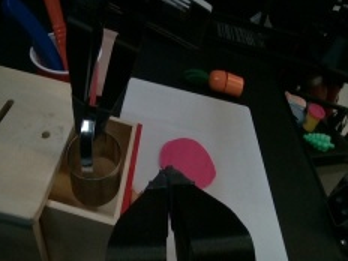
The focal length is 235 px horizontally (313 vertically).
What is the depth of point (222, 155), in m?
0.368
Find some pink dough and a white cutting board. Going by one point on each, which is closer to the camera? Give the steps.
Pink dough: pixel (186, 159), depth ≈ 34.3 cm
White cutting board: pixel (272, 243), depth ≈ 29.3 cm
Comparison: 29.3 < 34.3
Answer: white cutting board
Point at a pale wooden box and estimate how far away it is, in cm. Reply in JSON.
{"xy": [9, 141], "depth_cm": 20.6}
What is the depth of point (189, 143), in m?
0.361
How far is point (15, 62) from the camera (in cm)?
43.5
